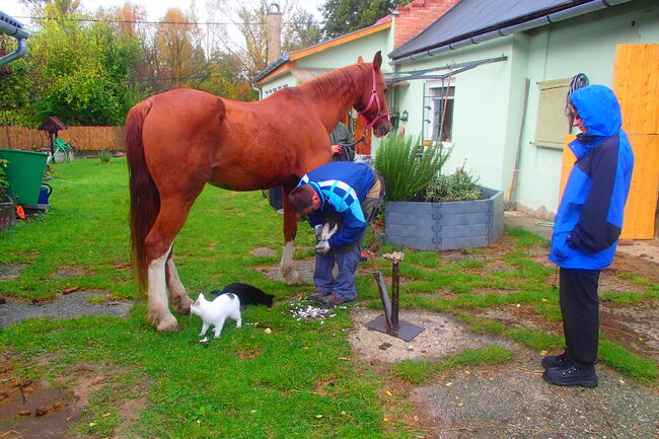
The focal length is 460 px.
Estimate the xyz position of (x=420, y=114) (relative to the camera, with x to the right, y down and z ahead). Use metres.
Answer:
(2.47, -2.87, 12.47)

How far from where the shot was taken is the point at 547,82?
303 inches

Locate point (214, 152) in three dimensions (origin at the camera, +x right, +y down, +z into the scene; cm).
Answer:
(-92, -53, 365)

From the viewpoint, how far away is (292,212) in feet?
15.2

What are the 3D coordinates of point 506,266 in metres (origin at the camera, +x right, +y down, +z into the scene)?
(2.11, 0.56, 5.46)

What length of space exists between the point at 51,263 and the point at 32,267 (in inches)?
8.8

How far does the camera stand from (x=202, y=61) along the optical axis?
126 ft

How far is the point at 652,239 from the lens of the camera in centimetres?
614

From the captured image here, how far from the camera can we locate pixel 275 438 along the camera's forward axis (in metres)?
2.42

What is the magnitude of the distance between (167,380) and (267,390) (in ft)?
2.16

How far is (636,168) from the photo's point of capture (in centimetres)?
585

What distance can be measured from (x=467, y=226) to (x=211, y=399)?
4333mm

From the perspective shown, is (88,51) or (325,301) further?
(88,51)

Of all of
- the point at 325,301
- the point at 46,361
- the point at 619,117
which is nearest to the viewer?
the point at 619,117

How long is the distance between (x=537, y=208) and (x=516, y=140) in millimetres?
1432

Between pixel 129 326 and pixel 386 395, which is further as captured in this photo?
pixel 129 326

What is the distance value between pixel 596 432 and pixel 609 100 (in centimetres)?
187

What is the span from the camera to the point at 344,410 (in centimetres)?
265

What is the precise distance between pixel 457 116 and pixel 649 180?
16.8 ft

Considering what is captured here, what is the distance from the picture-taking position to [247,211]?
9148 millimetres

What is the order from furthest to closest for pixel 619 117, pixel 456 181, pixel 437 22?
pixel 437 22, pixel 456 181, pixel 619 117

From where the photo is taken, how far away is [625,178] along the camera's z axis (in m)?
2.71

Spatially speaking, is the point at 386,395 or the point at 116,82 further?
the point at 116,82
